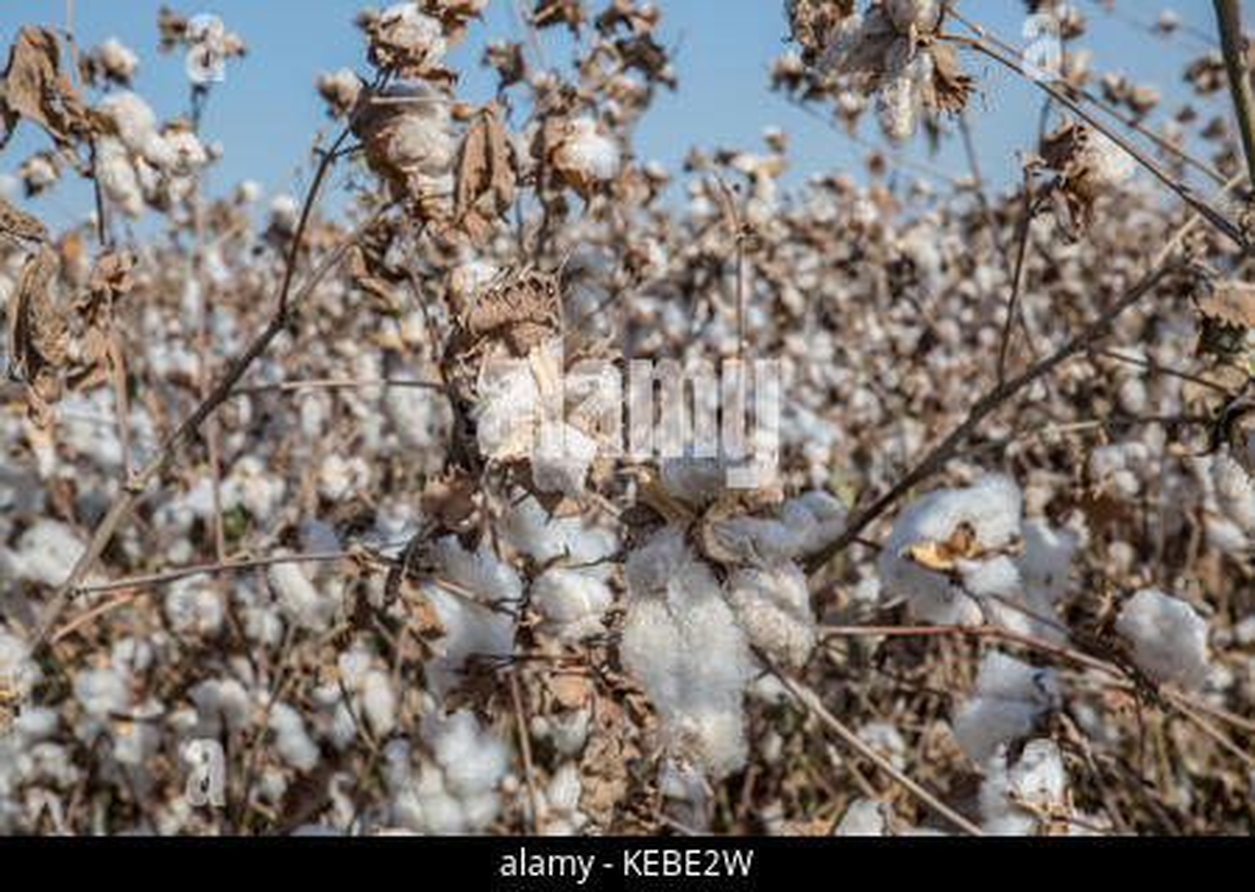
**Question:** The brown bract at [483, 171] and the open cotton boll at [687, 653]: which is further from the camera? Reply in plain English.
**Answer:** The brown bract is deeper.

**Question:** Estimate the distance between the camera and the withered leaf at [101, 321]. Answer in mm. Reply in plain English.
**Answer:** 713 mm, roughly.

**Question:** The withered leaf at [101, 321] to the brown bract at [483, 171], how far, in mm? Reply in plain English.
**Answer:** About 184 mm.

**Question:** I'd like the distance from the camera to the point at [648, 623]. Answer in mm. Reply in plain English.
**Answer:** Close to 554 mm.

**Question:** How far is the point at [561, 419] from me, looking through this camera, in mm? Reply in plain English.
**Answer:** The depth is 548 mm.

